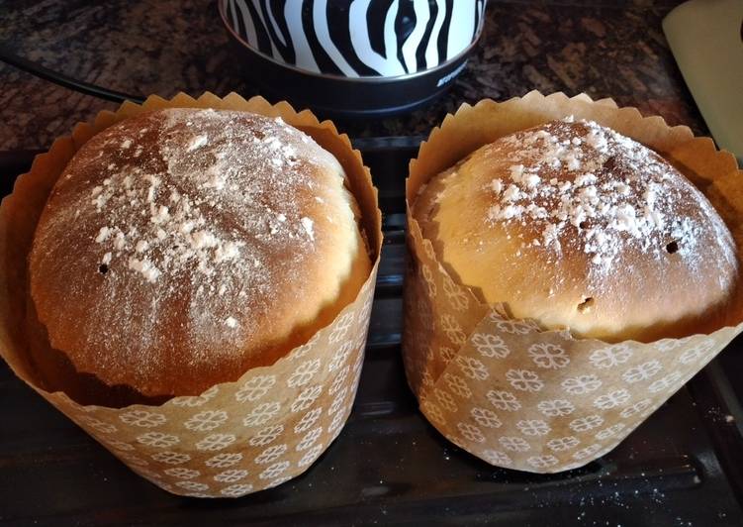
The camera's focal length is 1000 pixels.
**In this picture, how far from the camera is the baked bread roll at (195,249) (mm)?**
381 millimeters

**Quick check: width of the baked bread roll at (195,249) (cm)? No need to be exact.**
13 centimeters

